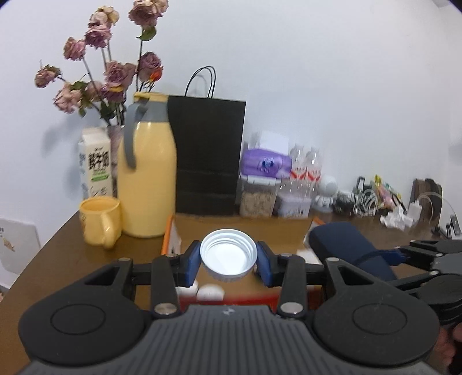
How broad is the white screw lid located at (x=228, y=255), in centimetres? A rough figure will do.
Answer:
About 4 centimetres.
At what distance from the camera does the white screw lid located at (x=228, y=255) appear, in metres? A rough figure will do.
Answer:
About 0.13 metres.
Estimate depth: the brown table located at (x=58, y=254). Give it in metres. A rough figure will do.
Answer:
About 0.32 metres.
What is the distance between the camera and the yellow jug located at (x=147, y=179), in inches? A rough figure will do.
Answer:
About 16 inches.
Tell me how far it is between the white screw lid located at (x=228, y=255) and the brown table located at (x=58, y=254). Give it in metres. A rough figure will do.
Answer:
About 0.40 metres.
